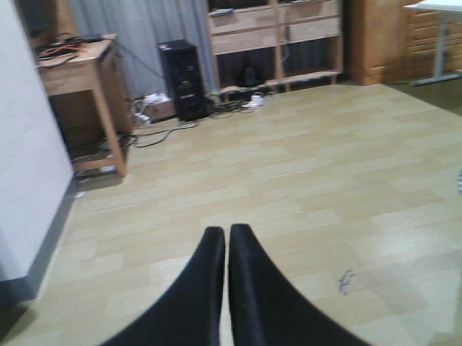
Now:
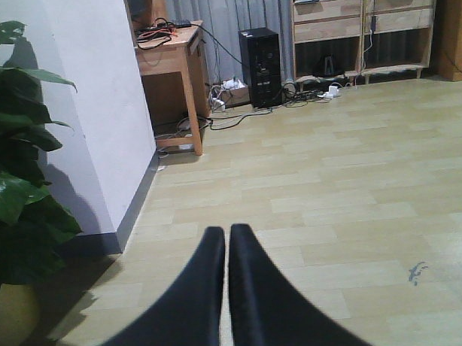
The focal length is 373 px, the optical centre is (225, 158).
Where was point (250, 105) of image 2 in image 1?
[176, 119]
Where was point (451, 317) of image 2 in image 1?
[381, 324]
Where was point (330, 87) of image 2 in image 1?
[253, 97]
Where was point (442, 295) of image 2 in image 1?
[371, 303]
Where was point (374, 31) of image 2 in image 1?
[289, 41]
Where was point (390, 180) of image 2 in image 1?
[315, 187]
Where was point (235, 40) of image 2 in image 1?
[153, 53]
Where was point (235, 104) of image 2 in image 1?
[161, 118]
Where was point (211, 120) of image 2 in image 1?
[135, 137]
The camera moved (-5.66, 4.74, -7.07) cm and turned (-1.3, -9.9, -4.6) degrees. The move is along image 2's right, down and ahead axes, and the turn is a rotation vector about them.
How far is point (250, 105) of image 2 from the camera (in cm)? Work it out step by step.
Match in image 1: (176, 119)
Lens distortion: small
Corrected for the turn = (176, 119) rotated by (1.3, 9.9, 4.6) degrees = (244, 110)
Disparity in x = 244 - 250 = -6 px, too small to triangulate
Depth ~ 324.8 cm
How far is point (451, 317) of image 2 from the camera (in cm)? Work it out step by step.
Match in image 1: (381, 324)
Lens distortion: small
Corrected for the turn = (381, 324) rotated by (1.3, 9.9, 4.6) degrees = (446, 344)
Disparity in y = 344 - 317 = 27 px
Pixels from centre = 344 - 158 = 186 px
Depth = (focal length * move down - pixels from centre * move ahead) / disparity = (373 * 4.74 - 186 * (-7.07)) / 27 = (1768.02 - (-1315.02)) / 27 = 3083.04 / 27 = 114.2 cm
